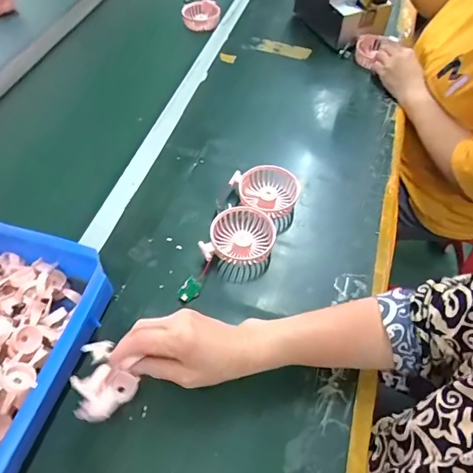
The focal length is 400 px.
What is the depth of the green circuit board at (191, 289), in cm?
53.1
